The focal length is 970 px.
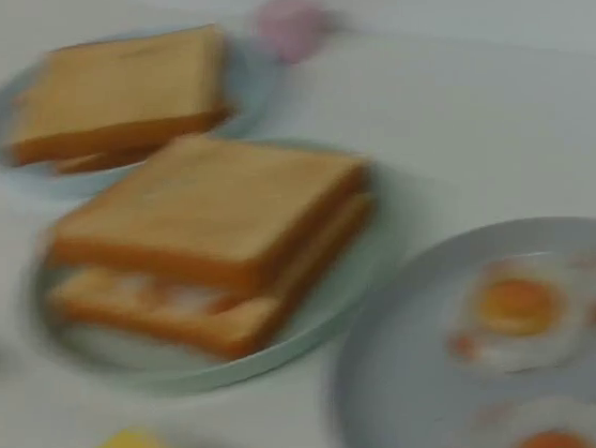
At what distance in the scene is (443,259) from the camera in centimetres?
47.5

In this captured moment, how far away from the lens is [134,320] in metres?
0.490

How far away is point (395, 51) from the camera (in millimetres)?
686

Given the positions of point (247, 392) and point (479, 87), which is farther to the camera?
point (479, 87)

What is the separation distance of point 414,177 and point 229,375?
0.576 feet

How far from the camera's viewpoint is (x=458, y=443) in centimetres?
39.5

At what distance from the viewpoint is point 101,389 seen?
477 millimetres

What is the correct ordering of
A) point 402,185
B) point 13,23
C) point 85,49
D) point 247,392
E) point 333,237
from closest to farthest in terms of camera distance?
point 247,392 < point 333,237 < point 402,185 < point 85,49 < point 13,23

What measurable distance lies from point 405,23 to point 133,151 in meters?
0.219

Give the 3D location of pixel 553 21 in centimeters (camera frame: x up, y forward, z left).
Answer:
(13.6, 63.3, -17.0)

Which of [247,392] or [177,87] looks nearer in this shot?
[247,392]

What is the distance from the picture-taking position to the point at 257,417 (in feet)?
1.449

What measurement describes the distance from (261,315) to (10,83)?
0.334 meters

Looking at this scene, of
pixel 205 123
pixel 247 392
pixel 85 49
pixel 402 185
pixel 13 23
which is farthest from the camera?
pixel 13 23

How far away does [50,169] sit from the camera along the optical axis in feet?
2.008

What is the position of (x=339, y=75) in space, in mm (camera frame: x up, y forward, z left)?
(103, 675, -29)

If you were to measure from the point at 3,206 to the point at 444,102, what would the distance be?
0.906ft

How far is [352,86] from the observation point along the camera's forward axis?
66.1 centimetres

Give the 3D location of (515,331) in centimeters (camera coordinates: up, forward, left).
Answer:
(-4.9, 43.3, -9.8)

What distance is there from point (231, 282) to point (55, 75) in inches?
10.96

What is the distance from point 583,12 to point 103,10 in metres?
0.407

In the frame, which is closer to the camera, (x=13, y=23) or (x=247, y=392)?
(x=247, y=392)

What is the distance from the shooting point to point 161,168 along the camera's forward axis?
54.3cm
